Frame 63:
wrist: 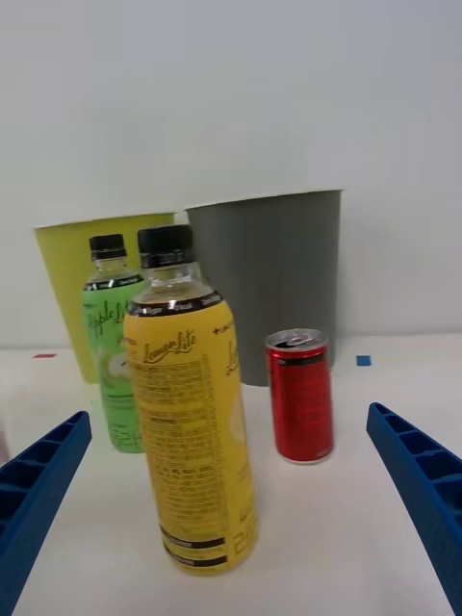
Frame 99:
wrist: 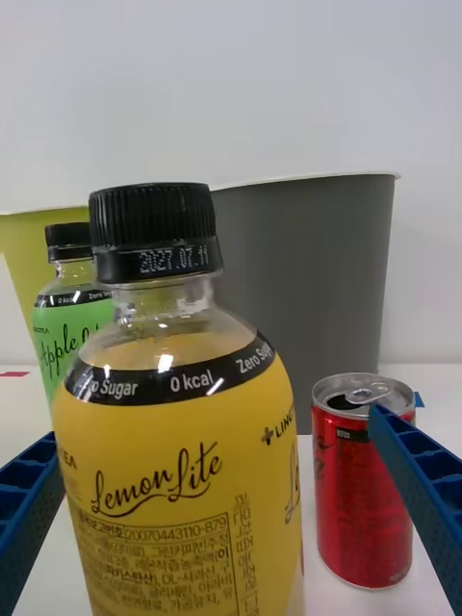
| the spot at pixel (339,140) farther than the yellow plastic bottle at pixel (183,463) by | 37.2 centimetres |
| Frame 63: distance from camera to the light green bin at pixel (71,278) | 49.3 centimetres |
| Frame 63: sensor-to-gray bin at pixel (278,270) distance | 42.9 centimetres |
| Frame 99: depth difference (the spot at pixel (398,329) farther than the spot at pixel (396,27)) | 9.3 centimetres |
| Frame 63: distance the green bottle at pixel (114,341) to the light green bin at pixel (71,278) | 20.1 centimetres |
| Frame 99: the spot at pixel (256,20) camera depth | 42.9 centimetres |
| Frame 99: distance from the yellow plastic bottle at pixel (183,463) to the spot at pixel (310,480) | 25.0 centimetres |
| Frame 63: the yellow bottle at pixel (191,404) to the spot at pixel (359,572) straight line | 14.3 centimetres |
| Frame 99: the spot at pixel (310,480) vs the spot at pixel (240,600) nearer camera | the spot at pixel (240,600) |
